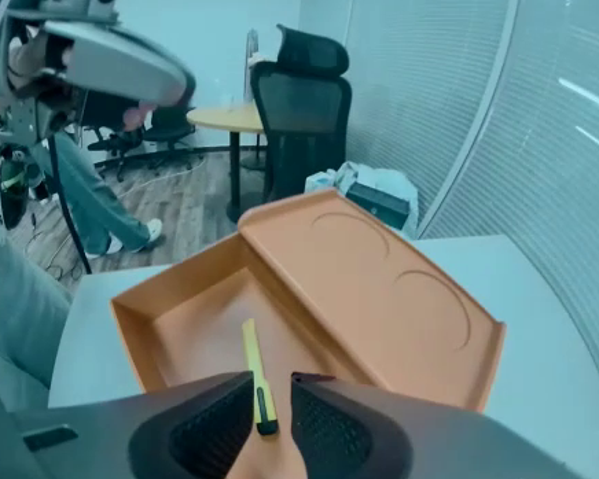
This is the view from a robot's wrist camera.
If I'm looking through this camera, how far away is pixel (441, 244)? 39.2 cm
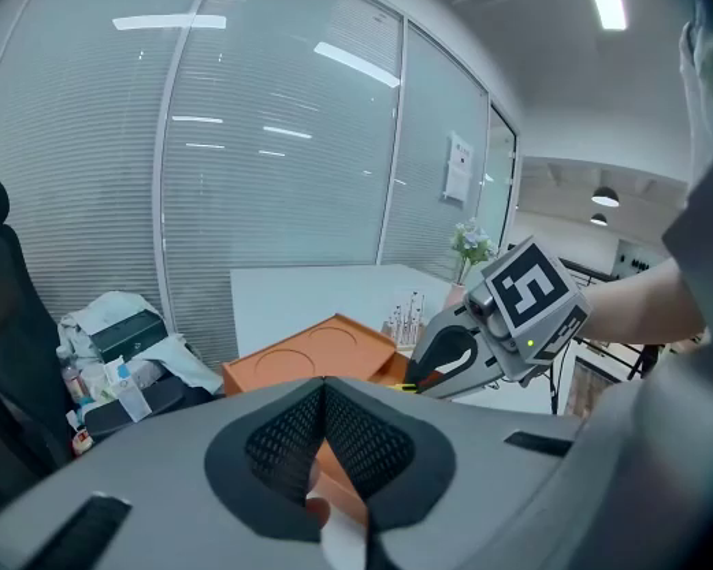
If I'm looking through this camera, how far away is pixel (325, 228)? 98.6 cm
